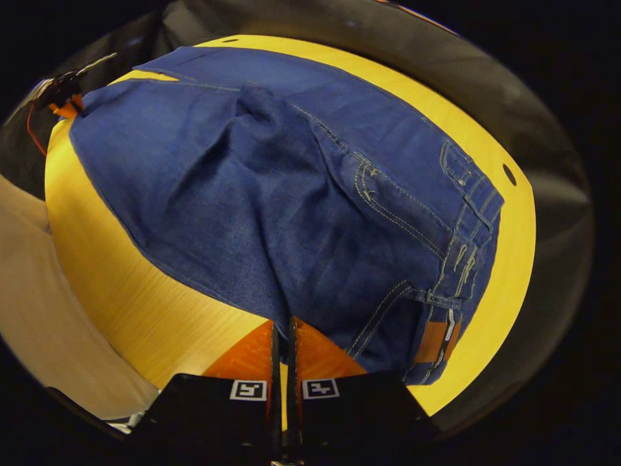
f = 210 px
lens-to-surface at (129, 279) distance = 11.5 cm
table position in the image = (127, 303)
the surface at (196, 234) distance from lens = 13.2 cm
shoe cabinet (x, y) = no shoe cabinet in view
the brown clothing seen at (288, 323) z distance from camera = brown clothing not visible
jeans position in the image = (288, 194)
